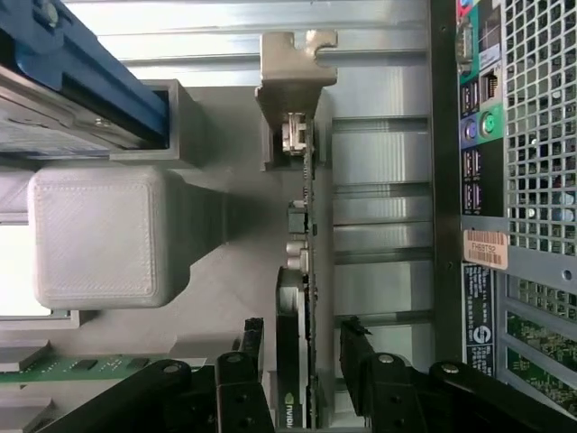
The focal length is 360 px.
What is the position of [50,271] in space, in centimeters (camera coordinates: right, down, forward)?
(-4.6, 1.0, 6.8)

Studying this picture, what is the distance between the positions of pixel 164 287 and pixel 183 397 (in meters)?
0.04

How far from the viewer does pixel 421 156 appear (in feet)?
0.71

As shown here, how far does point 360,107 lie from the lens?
0.702 ft

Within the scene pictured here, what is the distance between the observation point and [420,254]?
0.22 meters

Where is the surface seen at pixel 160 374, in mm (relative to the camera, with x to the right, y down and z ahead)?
(-34, 41, 93)

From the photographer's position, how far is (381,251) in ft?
0.72

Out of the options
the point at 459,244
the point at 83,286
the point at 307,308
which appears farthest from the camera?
the point at 459,244

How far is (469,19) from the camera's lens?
0.18 metres

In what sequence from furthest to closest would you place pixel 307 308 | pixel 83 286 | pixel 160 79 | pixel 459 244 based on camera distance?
pixel 459 244, pixel 160 79, pixel 307 308, pixel 83 286

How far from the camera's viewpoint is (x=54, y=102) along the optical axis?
9.8cm

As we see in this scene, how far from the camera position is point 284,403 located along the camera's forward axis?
13.8 centimetres

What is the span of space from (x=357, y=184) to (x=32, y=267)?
0.582 ft

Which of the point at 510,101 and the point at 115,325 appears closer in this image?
the point at 510,101

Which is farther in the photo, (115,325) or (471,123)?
(115,325)

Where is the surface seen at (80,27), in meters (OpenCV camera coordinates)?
(-0.056, -0.053, 0.096)

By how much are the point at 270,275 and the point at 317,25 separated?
152 millimetres

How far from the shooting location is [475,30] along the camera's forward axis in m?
0.17

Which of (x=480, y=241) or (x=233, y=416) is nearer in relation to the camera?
(x=233, y=416)

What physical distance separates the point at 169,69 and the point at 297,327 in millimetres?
168

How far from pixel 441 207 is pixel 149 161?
0.518 ft

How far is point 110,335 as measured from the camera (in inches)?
8.29

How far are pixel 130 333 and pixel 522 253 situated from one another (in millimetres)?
211
